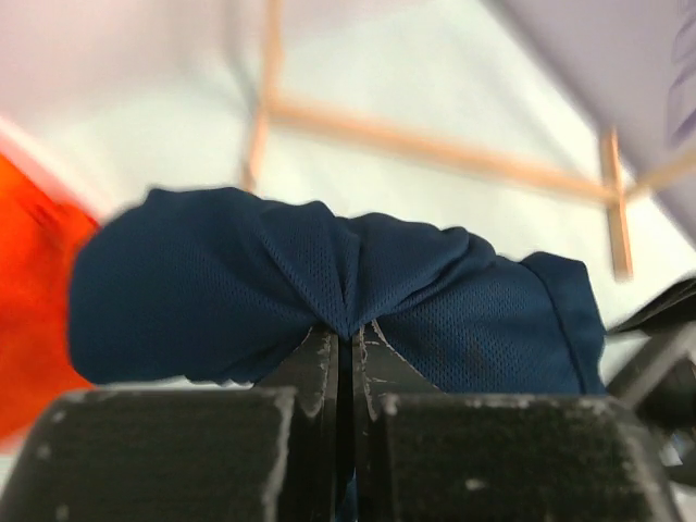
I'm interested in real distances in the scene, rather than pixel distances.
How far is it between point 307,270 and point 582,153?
783 millimetres

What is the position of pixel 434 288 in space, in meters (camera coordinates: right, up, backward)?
(0.025, -0.007, -0.128)

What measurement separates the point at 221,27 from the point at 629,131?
700 millimetres

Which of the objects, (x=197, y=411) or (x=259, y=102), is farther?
(x=259, y=102)

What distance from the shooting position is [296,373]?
3.39 inches

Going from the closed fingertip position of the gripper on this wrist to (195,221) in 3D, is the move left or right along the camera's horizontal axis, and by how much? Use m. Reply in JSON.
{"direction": "left", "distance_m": 0.047}

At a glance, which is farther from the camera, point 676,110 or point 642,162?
point 642,162

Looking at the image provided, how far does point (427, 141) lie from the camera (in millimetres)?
641

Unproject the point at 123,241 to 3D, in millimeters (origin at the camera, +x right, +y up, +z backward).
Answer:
(-71, 7, -132)

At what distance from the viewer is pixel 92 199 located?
42.0 cm

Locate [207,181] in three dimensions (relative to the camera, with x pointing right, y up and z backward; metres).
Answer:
(-0.191, 0.110, -0.561)

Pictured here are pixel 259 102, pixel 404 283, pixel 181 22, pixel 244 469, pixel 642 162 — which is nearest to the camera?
pixel 244 469

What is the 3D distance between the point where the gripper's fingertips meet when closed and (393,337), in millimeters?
29

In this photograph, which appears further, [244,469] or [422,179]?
[422,179]

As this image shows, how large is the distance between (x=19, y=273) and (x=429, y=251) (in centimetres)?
37.2

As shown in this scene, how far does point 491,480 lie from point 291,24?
72.8cm

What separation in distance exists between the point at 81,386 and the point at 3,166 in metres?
0.257

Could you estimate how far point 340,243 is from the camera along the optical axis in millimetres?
126

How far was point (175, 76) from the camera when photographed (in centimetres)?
58.9

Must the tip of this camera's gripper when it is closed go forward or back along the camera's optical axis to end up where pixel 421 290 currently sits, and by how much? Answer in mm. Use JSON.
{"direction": "back", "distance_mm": 22}

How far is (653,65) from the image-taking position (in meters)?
0.674

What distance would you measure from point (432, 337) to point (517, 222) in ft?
1.952

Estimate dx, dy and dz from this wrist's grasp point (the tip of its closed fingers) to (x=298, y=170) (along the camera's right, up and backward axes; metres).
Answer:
(-0.073, 0.150, -0.450)

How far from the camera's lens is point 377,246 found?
5.18 inches

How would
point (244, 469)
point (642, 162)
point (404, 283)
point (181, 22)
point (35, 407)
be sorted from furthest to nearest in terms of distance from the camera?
point (642, 162)
point (181, 22)
point (35, 407)
point (404, 283)
point (244, 469)

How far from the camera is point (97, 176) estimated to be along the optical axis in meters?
0.527

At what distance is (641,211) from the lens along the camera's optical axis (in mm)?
738
